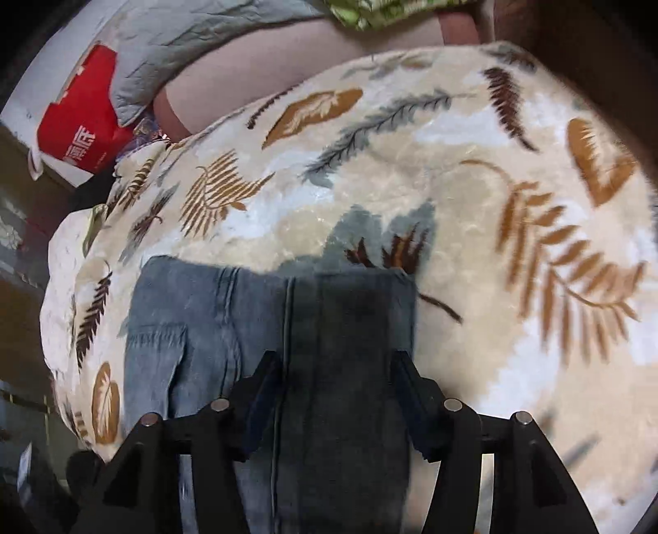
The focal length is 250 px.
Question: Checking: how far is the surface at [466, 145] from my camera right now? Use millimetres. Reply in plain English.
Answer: Looking through the camera, the surface at [466, 145] is about 143 millimetres away.

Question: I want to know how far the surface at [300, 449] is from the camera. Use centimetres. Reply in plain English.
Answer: The z-distance from the camera to the surface at [300, 449] is 10 centimetres.

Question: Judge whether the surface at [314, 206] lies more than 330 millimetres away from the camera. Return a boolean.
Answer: false

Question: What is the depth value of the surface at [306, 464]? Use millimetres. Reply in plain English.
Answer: From the lens, the surface at [306, 464] is about 98 millimetres away.

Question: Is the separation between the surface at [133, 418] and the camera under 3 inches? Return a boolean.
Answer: false

